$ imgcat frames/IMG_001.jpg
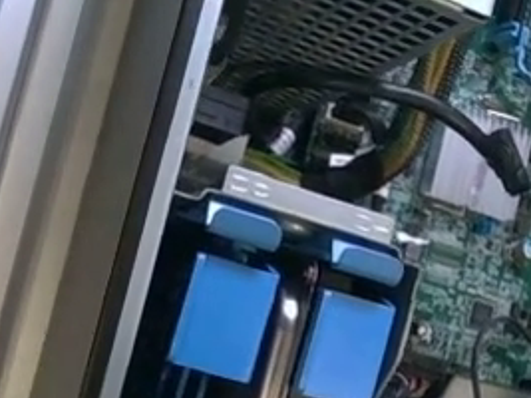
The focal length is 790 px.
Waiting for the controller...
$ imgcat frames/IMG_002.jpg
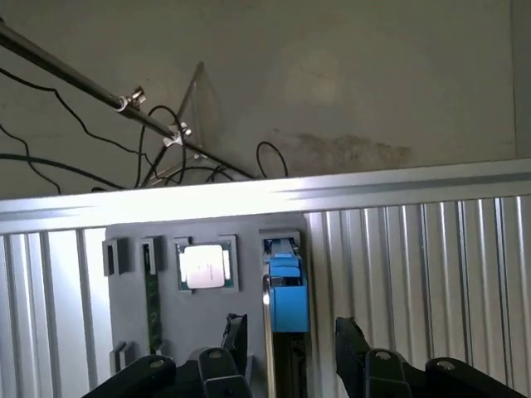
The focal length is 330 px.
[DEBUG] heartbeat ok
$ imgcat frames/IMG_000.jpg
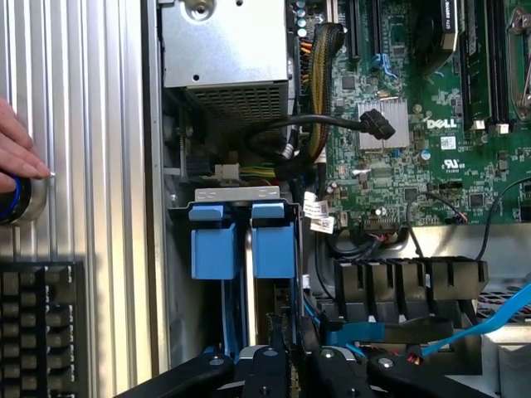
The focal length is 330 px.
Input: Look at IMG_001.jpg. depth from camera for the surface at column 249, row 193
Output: 183 millimetres
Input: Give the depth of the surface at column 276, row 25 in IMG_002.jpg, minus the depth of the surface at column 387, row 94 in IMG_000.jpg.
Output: 893 millimetres
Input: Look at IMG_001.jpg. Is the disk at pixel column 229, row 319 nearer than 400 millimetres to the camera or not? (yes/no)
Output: yes
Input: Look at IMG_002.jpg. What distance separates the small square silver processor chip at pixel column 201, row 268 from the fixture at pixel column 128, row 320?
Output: 100 millimetres
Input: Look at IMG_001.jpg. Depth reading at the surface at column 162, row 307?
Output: 182 millimetres
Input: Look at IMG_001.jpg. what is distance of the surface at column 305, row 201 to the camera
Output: 187 millimetres
